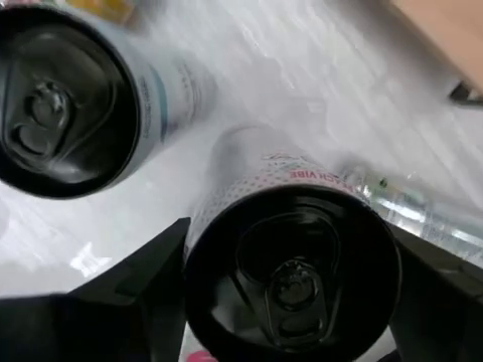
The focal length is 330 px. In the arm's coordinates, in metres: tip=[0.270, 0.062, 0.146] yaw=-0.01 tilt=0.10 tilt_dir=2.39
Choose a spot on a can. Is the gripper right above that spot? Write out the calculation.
Can: at (67, 105)
Spot straight below the gripper: (287, 236)
Gap right in the picture ≈ -0.062 m
Gap up in the picture ≈ 0.043 m
Picture right, in the arm's axes = (cos(yaw), sin(yaw)) = (cos(-0.01), sin(-0.01)) = (1.000, -0.010)
Picture up, in the arm's axes = (-sin(yaw), cos(yaw)) = (0.010, 1.000)
Move = gap right * picture right + gap up * picture up = -0.062 * (1.000, -0.010) + 0.043 * (0.010, 1.000) = (-0.062, 0.044) m
New position = tip + move = (0.270, 0.062) + (-0.062, 0.044) = (0.208, 0.106) m
Length of the move = sqrt((-0.062)^2 + 0.044^2) = 0.076 m
Lined up (within 0.02 m)? 0.076 >= 0.02, so no
